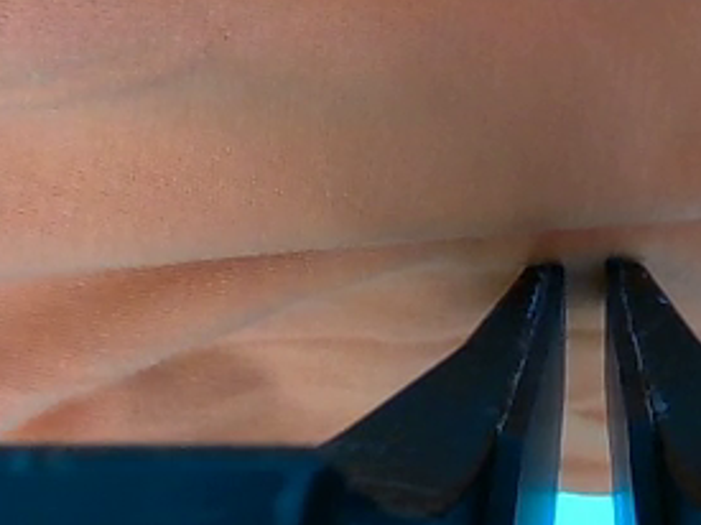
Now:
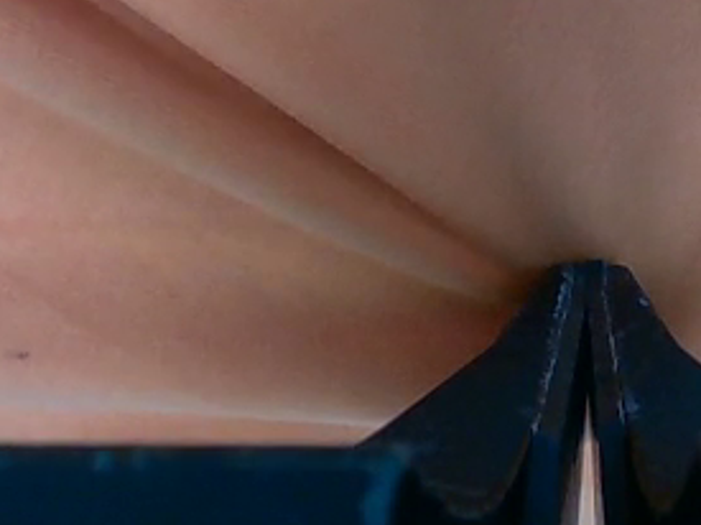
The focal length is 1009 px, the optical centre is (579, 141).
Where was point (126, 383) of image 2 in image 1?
[87, 375]
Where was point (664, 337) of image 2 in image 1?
on the gripper
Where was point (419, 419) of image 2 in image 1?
on the gripper
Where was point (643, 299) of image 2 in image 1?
on the gripper
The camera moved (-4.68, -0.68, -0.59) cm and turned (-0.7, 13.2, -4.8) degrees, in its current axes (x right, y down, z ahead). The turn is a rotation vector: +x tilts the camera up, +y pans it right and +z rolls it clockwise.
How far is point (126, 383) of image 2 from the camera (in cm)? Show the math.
In image 1: (87, 375)
Lens distortion: small
Corrected for the turn = (87, 375) rotated by (0.7, -13.2, 4.8) degrees = (-263, 339)
Shift in x = -263 - 126 = -389 px
Pixels from centre = -263 - 579 = -842 px
Depth = (focal length * move right - pixels from centre * move ahead) / shift = (1009 * (-4.68) - (-842) * (-0.59)) / (-389) = (-4722.12 - 496.78) / (-389) = -5218.9 / (-389) = 13.4 cm
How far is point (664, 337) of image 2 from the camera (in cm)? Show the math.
In image 1: it moves with the camera, so can't triangulate
Depth by eye: about 11.0 cm
